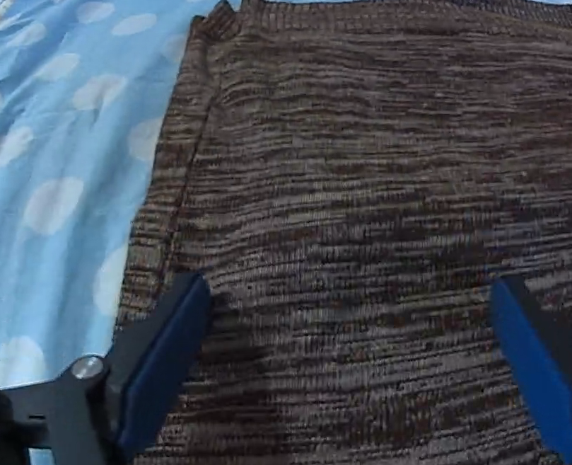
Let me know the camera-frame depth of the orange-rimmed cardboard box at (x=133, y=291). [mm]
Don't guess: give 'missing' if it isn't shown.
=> missing
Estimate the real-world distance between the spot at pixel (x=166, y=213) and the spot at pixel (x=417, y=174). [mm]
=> Roughly 87 millimeters.
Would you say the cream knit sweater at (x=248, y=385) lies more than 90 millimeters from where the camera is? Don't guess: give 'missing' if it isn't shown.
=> missing
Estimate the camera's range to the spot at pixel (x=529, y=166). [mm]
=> Roughly 142 millimeters.
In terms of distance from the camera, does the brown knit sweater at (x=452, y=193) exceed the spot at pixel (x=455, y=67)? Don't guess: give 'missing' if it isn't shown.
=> No.
